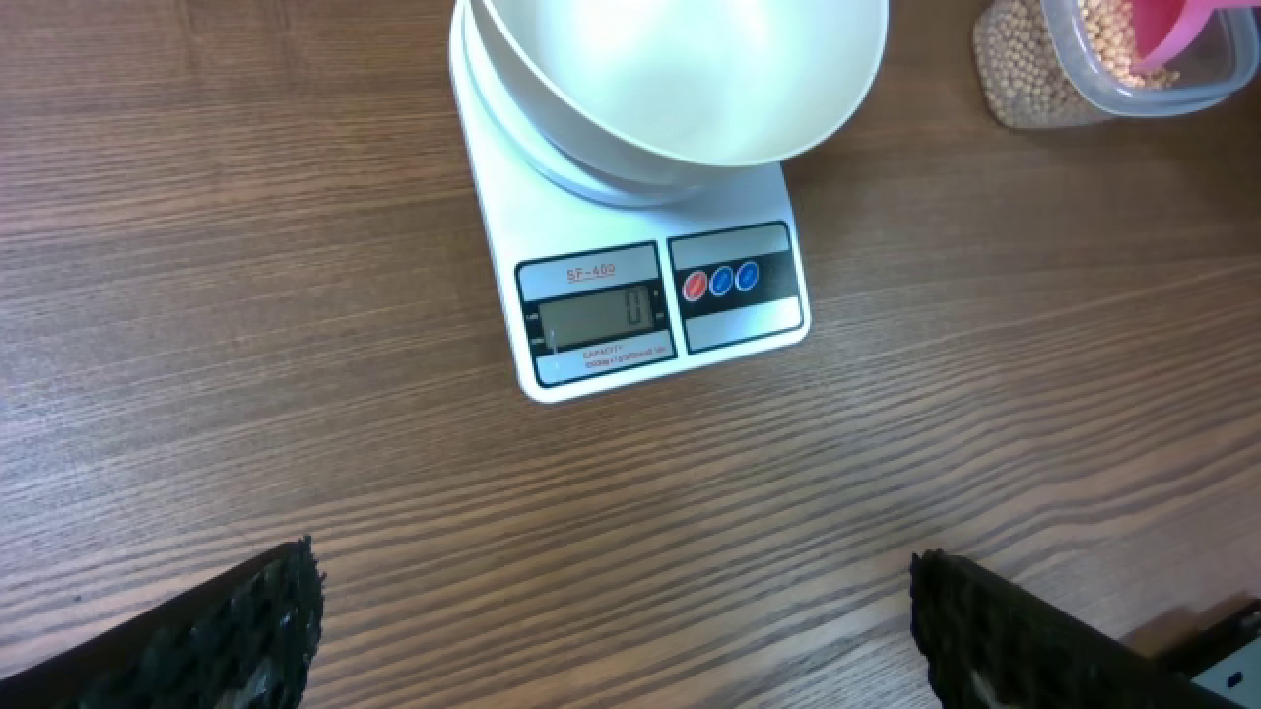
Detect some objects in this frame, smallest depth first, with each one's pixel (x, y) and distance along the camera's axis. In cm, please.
1. white bowl: [674, 93], 28.6 cm
2. white digital kitchen scale: [605, 284], 28.6 cm
3. clear plastic container: [1037, 62], 36.1 cm

